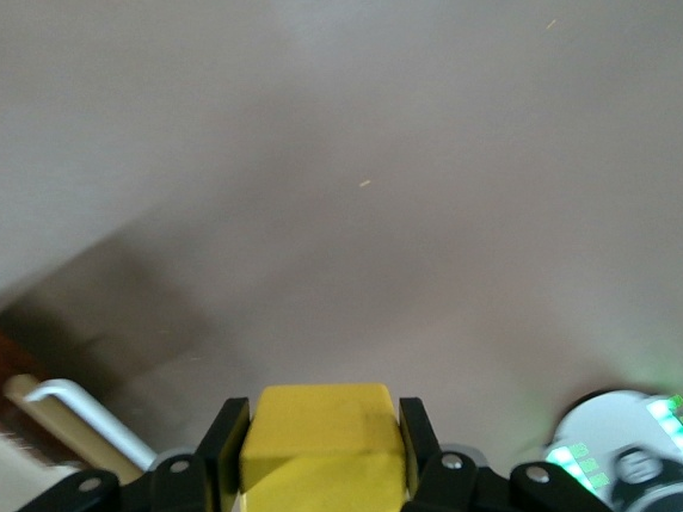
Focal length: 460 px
If you measured straight from the spot at pixel [28, 351] to the spot at pixel [108, 20] with a ruler, what would you get? Round it. 0.41 meters
Camera distance of the spot at pixel [28, 351]? Round it. 0.59 meters
The spot at pixel [515, 205]: how much farther than the spot at pixel [108, 20]? Round it. 0.09 meters
Please report the distance between the lens and the spot at pixel [465, 246]. Round it. 0.55 meters
